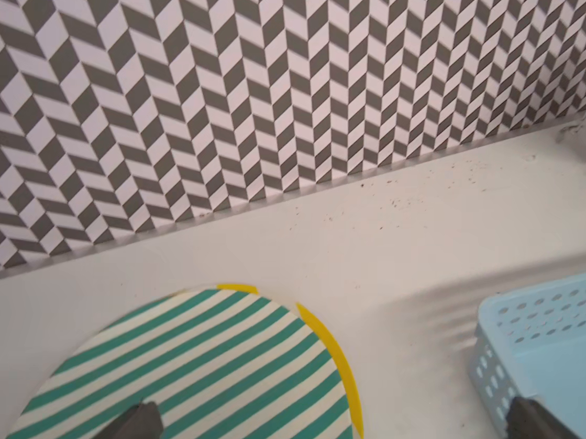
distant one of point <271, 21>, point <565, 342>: point <271, 21>
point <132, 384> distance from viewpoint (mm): 324
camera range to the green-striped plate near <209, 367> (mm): 326
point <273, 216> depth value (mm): 467
